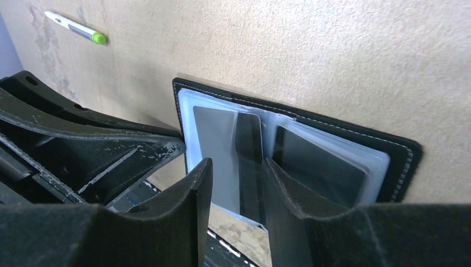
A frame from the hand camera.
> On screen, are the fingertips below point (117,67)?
Yes.
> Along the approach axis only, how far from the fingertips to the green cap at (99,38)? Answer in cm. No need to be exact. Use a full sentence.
In the pointing direction, the distance still to close between the jaws and the green cap at (99,38) is 13 cm.
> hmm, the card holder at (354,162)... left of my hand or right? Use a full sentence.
Horizontally, the card holder at (354,162) is offset from the gripper to the right.
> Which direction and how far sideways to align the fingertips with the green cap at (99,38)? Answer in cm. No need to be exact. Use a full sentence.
To line the gripper up with the green cap at (99,38), it needs to move 13 cm to the left.
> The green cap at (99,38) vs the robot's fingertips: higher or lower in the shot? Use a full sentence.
In the shot, the green cap at (99,38) appears higher than the robot's fingertips.
